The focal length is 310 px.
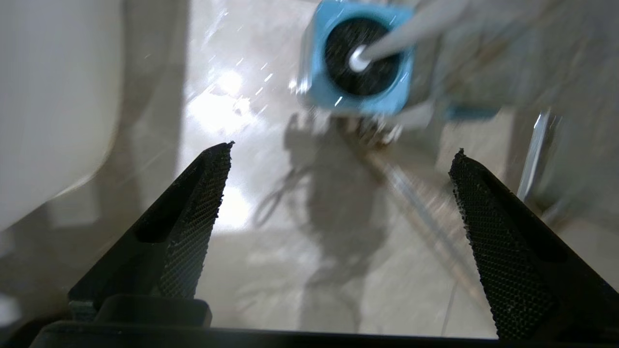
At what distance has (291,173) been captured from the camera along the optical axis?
0.495m

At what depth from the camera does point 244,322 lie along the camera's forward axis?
1.806 feet

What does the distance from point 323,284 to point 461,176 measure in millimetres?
490

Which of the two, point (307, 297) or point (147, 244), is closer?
point (147, 244)

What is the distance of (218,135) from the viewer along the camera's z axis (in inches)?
18.03

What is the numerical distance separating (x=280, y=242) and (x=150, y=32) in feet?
1.210

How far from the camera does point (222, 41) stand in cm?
42.3

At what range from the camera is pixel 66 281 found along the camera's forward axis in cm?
51.8

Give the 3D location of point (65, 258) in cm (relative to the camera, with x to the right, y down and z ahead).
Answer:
(-40.2, 14.0, 50.9)

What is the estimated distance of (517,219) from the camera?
8.8 centimetres

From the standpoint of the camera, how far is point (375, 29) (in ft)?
0.961

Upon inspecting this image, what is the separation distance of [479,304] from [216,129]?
587mm

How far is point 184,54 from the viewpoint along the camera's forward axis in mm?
424

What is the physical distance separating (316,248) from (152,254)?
492mm

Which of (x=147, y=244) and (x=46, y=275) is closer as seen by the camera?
(x=147, y=244)

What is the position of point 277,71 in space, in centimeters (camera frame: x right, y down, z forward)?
(-4.5, -14.5, 44.2)

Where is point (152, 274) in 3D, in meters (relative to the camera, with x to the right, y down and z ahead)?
(-0.034, 0.022, 0.067)

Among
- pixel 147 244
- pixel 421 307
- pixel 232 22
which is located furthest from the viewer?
pixel 421 307

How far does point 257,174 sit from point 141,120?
18.1 centimetres

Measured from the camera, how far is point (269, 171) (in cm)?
48.8

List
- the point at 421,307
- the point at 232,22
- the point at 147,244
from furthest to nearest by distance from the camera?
the point at 421,307, the point at 232,22, the point at 147,244

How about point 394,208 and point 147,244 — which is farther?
point 394,208

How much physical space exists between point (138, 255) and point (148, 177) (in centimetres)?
45.0
